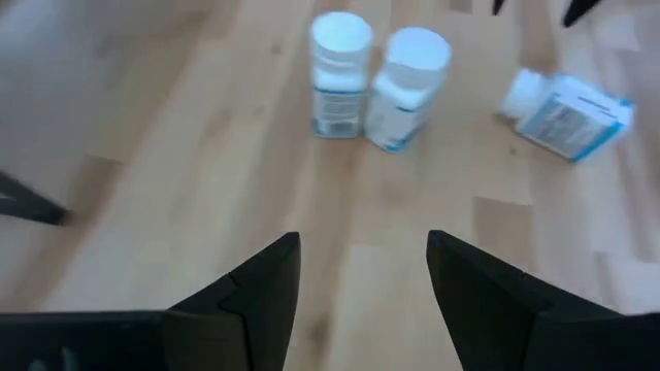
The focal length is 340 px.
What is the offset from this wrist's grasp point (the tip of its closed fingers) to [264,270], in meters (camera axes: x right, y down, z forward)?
(-0.026, -0.001, -0.034)

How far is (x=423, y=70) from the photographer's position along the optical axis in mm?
203

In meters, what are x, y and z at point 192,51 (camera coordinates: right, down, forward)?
(-0.132, -0.130, 0.311)

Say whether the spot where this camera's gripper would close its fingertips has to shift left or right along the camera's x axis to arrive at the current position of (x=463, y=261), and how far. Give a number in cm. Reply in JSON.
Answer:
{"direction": "right", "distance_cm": 2.2}

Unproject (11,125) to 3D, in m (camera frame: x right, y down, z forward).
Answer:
(-0.255, -0.051, 0.262)

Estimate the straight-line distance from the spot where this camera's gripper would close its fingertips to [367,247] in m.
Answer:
0.13

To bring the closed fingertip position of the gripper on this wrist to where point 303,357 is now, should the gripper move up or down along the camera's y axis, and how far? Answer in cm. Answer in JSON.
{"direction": "down", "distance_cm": 8.2}

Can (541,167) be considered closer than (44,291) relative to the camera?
No

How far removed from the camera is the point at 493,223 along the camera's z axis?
0.808ft

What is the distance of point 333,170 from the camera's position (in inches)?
10.23

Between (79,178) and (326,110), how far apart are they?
189 millimetres

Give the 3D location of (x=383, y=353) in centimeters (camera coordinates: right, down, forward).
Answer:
(3.0, 10.0, 20.2)

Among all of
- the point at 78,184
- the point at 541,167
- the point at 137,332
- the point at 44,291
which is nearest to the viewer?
the point at 137,332

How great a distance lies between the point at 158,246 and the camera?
22.5cm

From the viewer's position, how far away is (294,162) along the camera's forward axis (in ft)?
0.86

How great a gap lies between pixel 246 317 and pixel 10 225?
264mm

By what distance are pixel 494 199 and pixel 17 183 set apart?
0.32 meters

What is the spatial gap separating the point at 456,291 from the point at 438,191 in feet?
0.59

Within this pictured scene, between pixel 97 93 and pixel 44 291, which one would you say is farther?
pixel 97 93

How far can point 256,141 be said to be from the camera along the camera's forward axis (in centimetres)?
26.8

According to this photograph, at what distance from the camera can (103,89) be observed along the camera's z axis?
11.19 inches

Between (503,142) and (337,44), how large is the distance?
0.17 m

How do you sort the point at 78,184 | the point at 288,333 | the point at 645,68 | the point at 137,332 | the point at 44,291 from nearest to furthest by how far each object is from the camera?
the point at 137,332 → the point at 288,333 → the point at 44,291 → the point at 78,184 → the point at 645,68

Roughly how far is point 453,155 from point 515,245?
0.08m

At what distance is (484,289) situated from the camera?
0.07m

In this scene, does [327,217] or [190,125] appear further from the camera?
[190,125]

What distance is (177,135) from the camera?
0.27 meters
